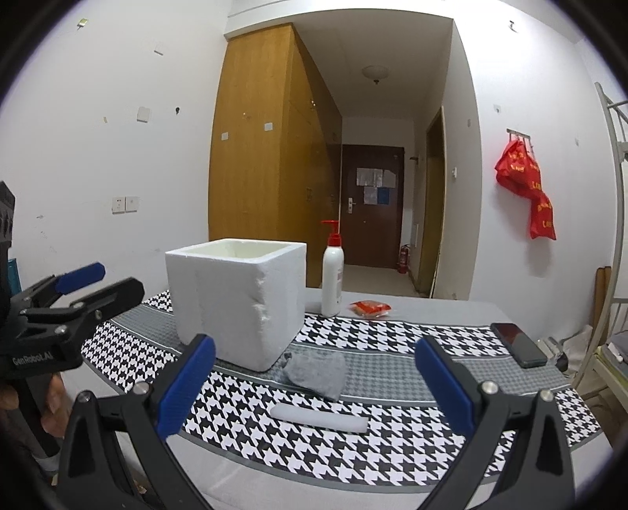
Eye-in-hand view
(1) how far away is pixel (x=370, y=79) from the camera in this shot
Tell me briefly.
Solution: Approximately 210.6 centimetres.
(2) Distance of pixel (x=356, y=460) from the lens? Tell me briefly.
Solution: About 17.5 centimetres from the camera.
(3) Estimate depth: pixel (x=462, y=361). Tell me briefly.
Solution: Roughly 32.2 centimetres from the viewpoint.
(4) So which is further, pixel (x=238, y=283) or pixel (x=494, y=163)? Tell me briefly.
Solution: Pixel (x=494, y=163).
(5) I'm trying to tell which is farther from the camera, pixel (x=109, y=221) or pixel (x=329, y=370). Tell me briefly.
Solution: It would be pixel (x=109, y=221).
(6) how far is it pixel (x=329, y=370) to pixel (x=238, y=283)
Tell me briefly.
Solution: Just about 16.3 centimetres.
